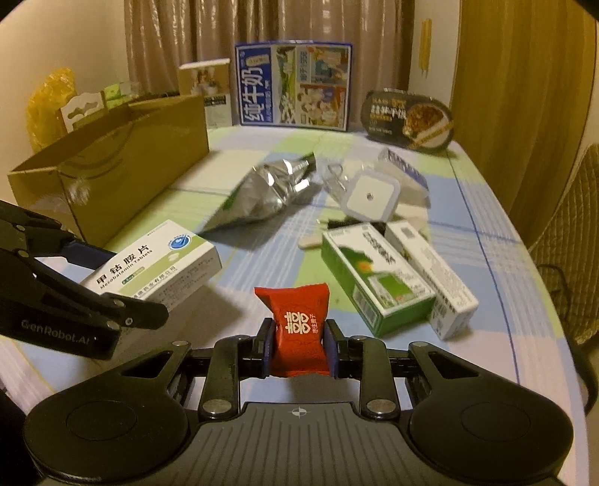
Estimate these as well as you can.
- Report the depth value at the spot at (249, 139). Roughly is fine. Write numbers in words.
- twenty-three inches
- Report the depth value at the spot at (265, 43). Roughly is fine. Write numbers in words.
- twenty inches
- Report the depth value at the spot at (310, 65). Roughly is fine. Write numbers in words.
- twenty-one inches
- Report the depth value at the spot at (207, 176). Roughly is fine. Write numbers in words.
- eighteen inches
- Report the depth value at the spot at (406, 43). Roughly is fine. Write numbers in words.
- forty-one inches
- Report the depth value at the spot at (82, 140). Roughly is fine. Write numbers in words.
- fifteen inches
